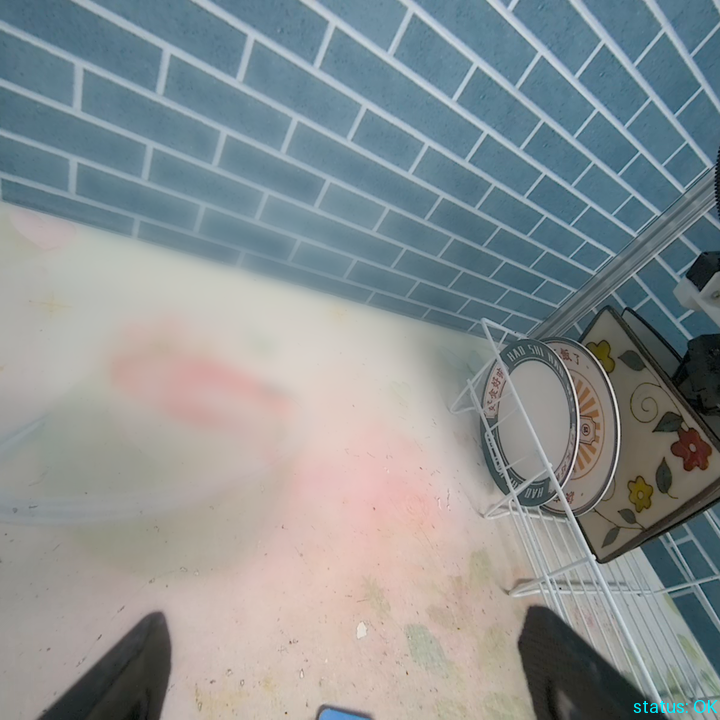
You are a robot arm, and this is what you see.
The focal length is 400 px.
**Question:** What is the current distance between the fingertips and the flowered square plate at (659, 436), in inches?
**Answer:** 17.7 in

